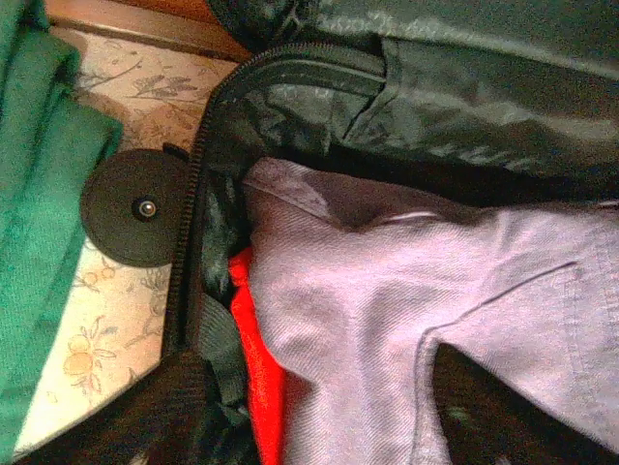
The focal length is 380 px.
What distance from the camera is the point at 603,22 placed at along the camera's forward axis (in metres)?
0.180

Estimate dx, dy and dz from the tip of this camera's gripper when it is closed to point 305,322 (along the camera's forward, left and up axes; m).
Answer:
(0.074, 0.004, -0.008)

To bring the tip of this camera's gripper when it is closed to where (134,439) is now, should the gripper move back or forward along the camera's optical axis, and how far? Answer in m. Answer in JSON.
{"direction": "back", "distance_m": 0.034}

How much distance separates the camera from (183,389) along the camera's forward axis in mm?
81

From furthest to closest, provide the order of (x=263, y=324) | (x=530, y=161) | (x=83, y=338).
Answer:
(x=530, y=161)
(x=83, y=338)
(x=263, y=324)

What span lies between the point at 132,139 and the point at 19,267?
0.294 feet

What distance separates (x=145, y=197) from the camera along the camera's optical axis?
180 mm

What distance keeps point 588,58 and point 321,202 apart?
16.9 cm

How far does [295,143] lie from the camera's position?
193 millimetres

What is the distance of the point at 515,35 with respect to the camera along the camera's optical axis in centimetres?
18.7

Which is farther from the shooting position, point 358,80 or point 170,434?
point 358,80

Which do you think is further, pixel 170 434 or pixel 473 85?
pixel 473 85

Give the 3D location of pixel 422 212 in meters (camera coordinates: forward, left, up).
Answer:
(0.186, -0.055, 0.009)

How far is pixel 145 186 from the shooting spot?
180 mm

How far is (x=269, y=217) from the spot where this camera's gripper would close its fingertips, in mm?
80

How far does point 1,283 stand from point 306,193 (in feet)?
0.486

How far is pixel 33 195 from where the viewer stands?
18.2 cm

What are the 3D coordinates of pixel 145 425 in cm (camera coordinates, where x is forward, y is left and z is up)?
(6.5, 2.9, -3.4)

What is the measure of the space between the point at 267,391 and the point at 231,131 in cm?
11.2

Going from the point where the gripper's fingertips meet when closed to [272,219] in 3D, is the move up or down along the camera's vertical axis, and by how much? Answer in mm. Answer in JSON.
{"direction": "up", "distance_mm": 38}

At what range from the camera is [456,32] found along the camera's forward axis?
18.4 centimetres

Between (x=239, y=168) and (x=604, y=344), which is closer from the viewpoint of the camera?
(x=239, y=168)

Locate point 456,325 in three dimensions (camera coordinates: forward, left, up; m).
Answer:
(0.194, -0.076, -0.048)

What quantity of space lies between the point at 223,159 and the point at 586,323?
22.8cm

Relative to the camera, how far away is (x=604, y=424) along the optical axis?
0.691ft

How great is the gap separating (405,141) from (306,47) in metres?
0.086

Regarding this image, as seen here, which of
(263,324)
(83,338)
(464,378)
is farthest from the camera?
(83,338)
